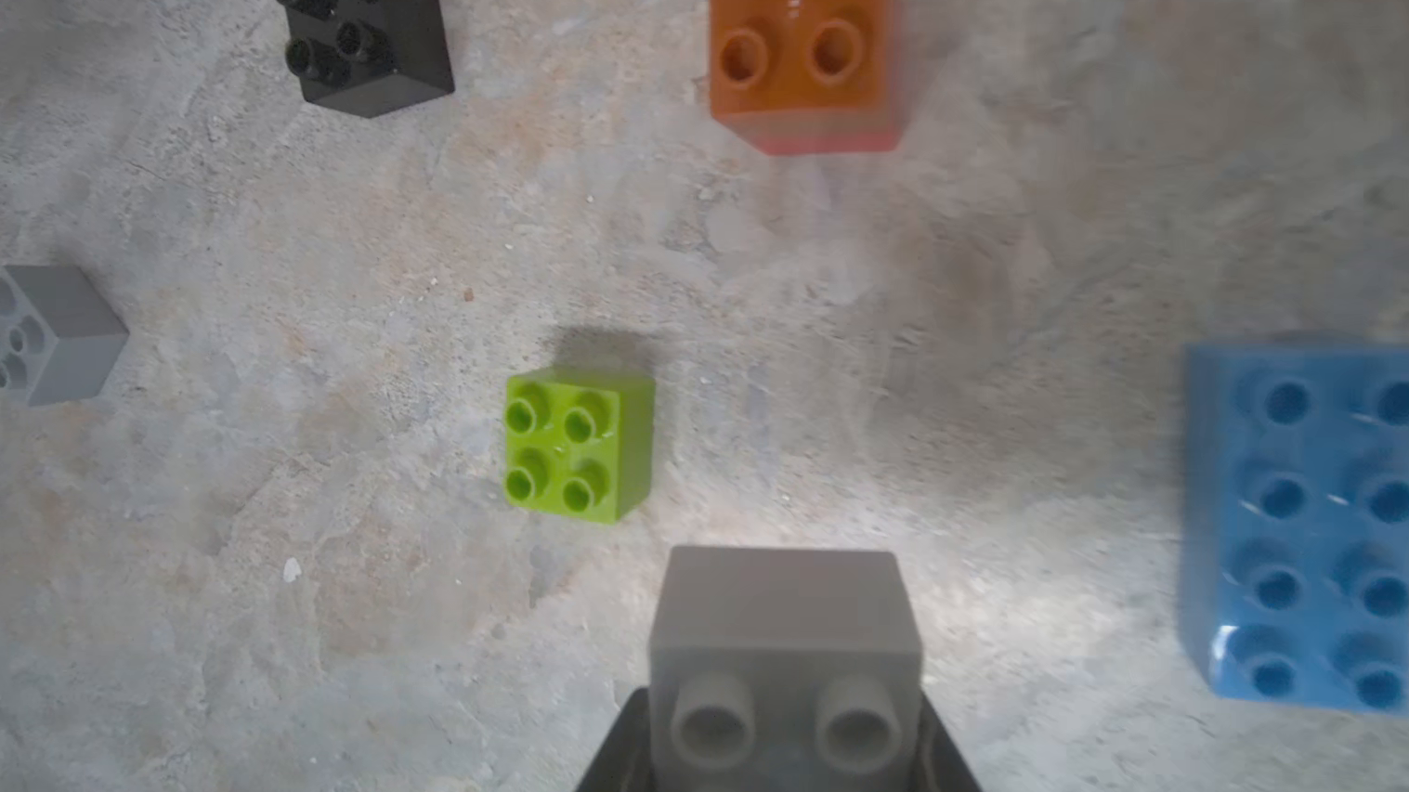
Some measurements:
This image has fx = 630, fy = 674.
Let's figure out how wide the lime green brick at column 579, row 416 is. In metres, please.

0.037

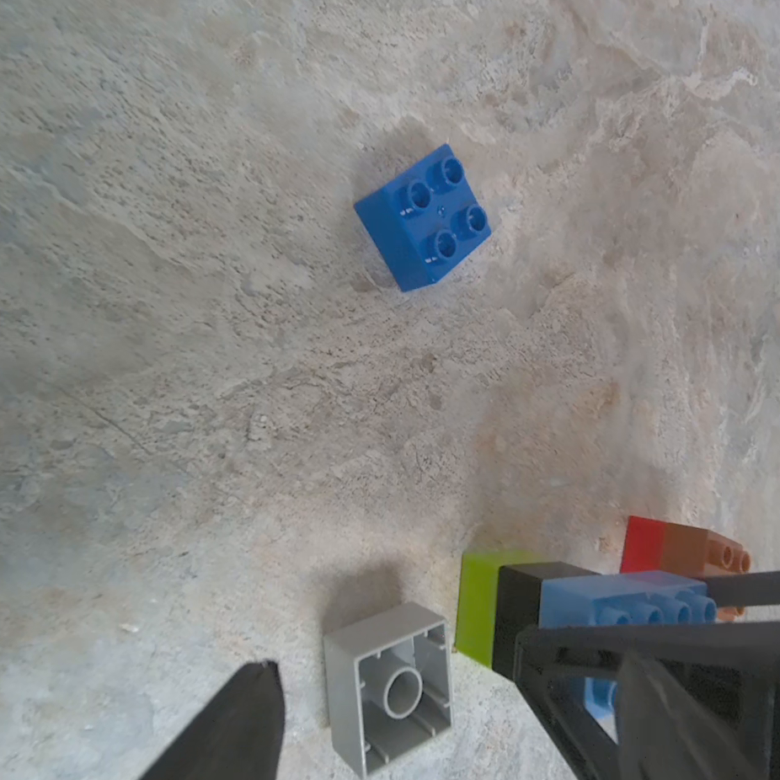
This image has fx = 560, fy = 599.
Let's figure out how wide the blue brick at column 422, row 216 is. In metres, please.

0.035

